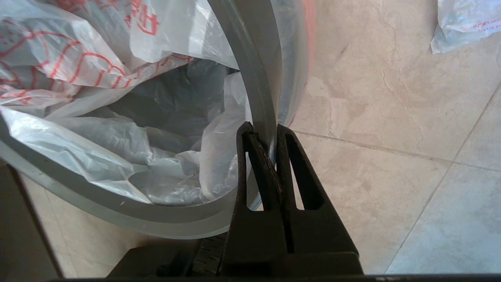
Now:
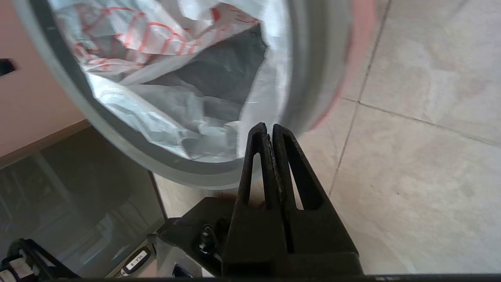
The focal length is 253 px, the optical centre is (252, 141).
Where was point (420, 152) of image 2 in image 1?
[331, 162]
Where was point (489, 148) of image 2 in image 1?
[374, 151]
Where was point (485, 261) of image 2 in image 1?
[385, 239]
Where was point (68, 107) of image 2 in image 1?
out of view
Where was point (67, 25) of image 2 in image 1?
out of view
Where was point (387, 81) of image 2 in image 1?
[300, 108]
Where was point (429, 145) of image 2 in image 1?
[336, 156]
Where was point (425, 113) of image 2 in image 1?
[330, 131]
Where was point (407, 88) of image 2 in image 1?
[315, 113]
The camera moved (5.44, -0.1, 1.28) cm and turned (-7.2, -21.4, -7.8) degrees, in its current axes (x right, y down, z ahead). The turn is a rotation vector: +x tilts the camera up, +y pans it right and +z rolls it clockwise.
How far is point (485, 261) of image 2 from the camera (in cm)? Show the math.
Same point in image 1: (385, 239)
Lens distortion: small
With the camera's turn undone = (385, 239) rotated by (7.2, 21.4, 7.8) degrees = (511, 257)
Shift in x = 511 - 485 = 26 px
Pixels from centre = 511 - 252 = 259 px
Depth = (focal length · move right - pixels from centre · move ahead) / shift = (253 · 5.44 - 259 · 1.28) / 26 = (1376.32 - 331.52) / 26 = 1044.8 / 26 = 40.2 cm
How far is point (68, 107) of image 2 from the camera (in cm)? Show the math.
Same point in image 1: out of view, so can't triangulate
Depth by eye ≈ 60.8 cm
